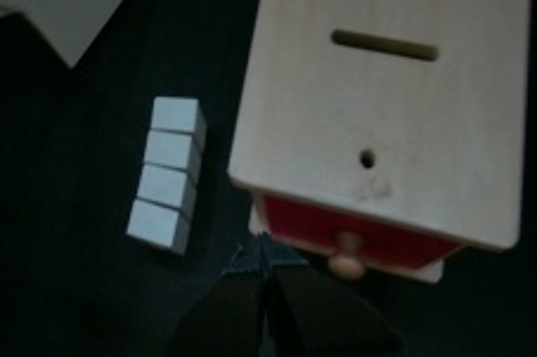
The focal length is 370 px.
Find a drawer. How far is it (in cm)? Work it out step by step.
Location: (389, 76)
Edge pixels: (245, 80), (523, 104)
Apparent size = √((523 - 245)² + (104 - 80)²) = 279 px
Actual size ≈ 14.9 cm
Distance from the camera = focal length · actual size / apparent size = 370 · 14.9 / 279 = 19.8 cm
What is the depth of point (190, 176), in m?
0.308
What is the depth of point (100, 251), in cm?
32.5
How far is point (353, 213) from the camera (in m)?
0.201
